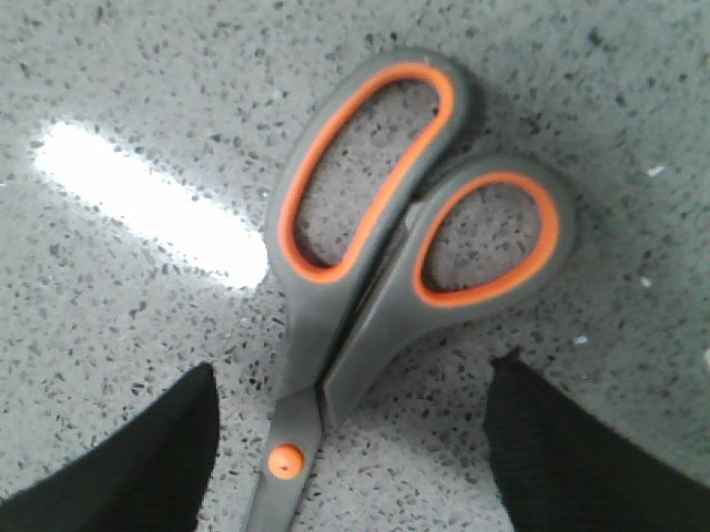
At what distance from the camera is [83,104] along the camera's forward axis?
152 millimetres

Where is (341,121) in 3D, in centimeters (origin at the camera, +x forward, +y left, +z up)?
(14.2, 0.5, 3.5)

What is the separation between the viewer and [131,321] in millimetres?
160

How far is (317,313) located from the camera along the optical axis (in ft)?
0.488

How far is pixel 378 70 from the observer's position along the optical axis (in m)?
0.138

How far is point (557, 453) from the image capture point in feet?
0.270

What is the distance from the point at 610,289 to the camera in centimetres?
15.7

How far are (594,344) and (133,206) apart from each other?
138 mm

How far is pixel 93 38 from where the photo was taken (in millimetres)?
150

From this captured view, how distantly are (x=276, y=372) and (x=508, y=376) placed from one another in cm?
7.4

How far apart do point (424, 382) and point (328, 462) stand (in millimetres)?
38

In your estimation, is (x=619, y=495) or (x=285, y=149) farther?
(x=285, y=149)

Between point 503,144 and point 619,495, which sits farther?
point 503,144

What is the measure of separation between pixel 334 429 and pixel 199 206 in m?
0.077

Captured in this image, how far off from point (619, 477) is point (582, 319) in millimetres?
92

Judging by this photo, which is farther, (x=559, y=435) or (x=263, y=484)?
(x=263, y=484)

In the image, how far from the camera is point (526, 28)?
14.9 centimetres

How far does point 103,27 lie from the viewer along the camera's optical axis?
0.492 ft

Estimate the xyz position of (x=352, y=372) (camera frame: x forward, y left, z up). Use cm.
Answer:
(15.2, 0.2, -3.3)

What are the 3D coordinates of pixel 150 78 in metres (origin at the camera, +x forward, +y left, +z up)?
(0.151, 0.058, 0.049)
